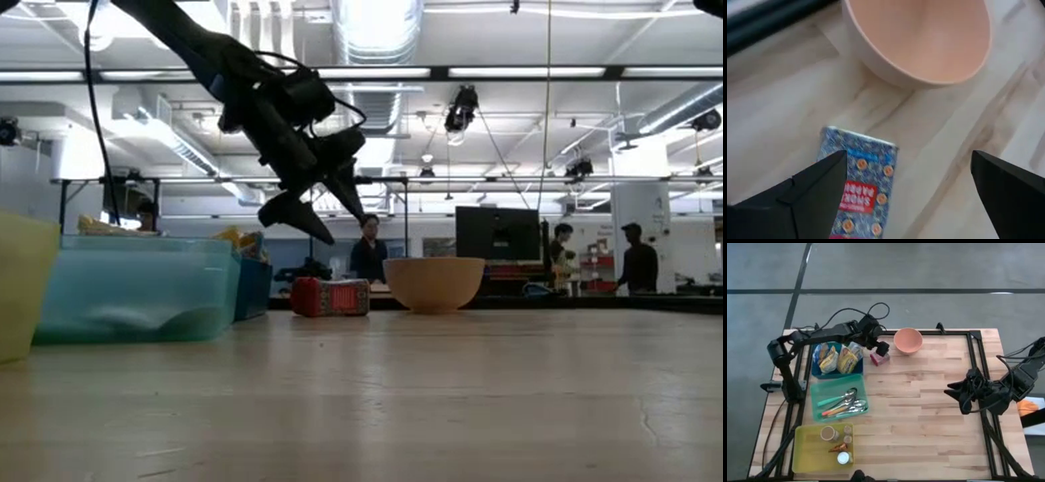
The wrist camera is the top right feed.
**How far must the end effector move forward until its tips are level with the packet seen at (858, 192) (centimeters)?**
3.6cm ahead.

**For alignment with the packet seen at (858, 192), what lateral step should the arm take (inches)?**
1.4in to the left to line up with the packet seen at (858, 192).

